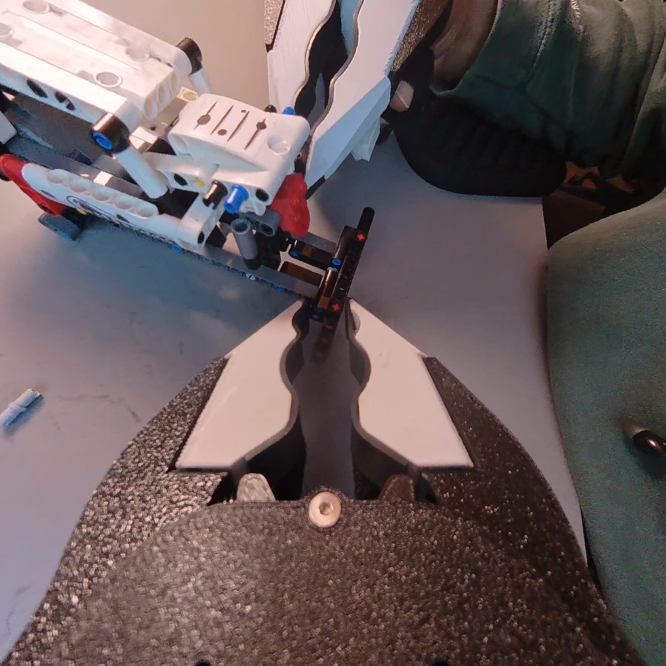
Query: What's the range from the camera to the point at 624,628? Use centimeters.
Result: I'd estimate 15.5 cm.
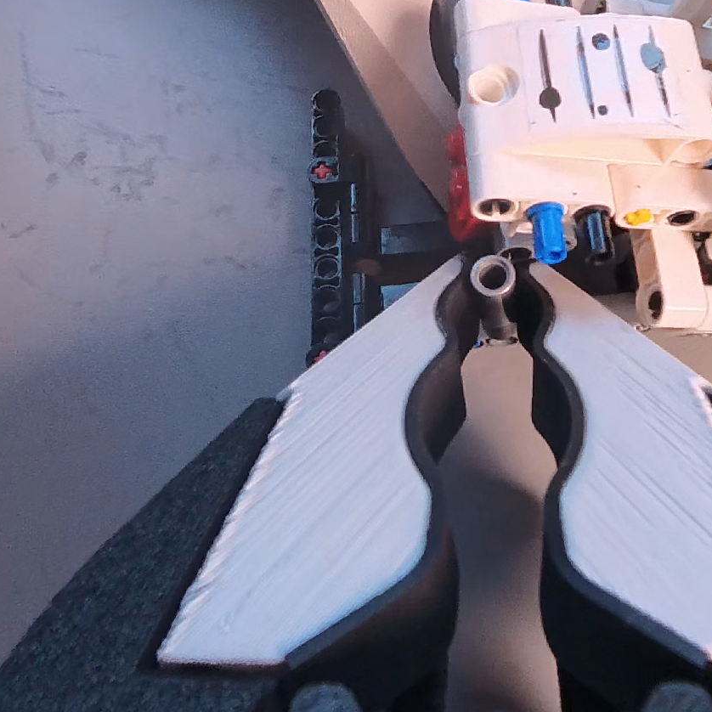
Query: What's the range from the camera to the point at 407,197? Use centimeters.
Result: I'd estimate 18.2 cm.
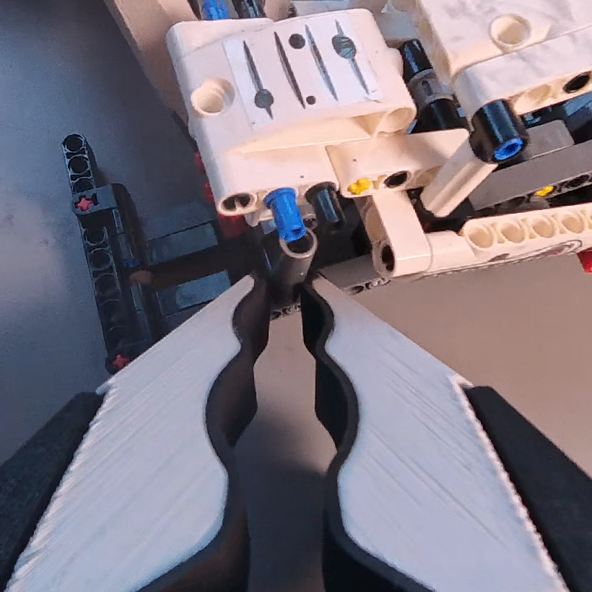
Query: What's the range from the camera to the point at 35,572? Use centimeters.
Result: I'd estimate 6.5 cm.
